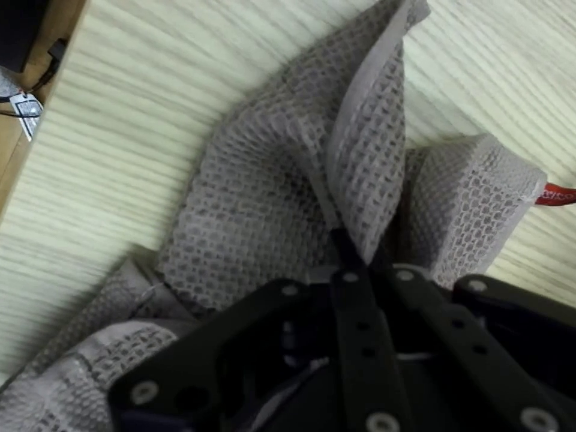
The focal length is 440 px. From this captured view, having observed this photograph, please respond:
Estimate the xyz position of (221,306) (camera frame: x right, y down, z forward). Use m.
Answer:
(-0.028, 0.038, 0.183)

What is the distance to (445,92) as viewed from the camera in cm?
20.5

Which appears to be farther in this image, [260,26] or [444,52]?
[444,52]

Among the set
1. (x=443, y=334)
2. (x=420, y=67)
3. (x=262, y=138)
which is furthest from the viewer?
(x=420, y=67)

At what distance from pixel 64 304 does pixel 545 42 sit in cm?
25.0

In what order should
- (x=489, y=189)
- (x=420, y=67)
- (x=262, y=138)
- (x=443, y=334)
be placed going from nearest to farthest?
1. (x=443, y=334)
2. (x=262, y=138)
3. (x=420, y=67)
4. (x=489, y=189)

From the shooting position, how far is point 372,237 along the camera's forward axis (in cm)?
14.4

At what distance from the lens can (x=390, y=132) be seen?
0.477 feet

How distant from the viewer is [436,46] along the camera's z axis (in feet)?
0.648

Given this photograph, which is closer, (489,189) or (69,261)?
(69,261)

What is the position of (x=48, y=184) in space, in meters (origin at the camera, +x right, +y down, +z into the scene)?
(-0.094, -0.012, 0.169)

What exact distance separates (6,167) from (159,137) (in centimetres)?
79.0

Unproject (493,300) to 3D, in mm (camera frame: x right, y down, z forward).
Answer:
(53, 22, 115)

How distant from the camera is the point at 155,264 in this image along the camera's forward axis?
0.180 meters

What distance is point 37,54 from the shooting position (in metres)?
0.757

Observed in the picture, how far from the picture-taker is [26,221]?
0.170m

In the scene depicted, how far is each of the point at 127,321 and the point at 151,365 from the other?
0.085 m

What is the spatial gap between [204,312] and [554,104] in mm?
198

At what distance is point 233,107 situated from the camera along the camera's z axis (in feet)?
0.591

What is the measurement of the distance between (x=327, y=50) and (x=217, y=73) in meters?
0.045

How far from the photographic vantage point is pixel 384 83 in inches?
5.74

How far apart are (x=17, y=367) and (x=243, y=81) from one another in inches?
6.12
